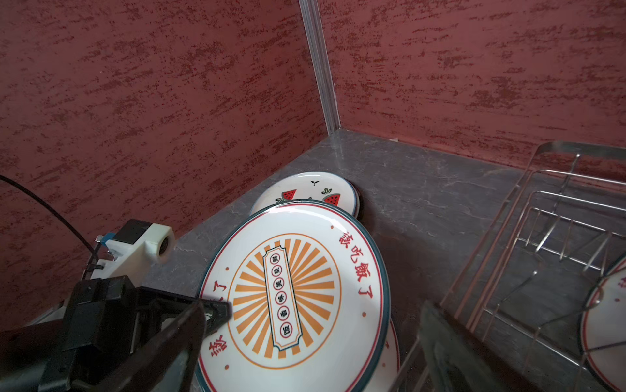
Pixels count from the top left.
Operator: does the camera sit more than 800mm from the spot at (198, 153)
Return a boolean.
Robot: False
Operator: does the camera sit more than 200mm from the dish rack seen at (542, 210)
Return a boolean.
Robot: True
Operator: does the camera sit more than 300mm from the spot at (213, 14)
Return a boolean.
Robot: True
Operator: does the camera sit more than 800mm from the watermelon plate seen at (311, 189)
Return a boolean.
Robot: False
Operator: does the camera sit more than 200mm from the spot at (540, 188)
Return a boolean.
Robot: True
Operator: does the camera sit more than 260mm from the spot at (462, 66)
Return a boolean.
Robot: True
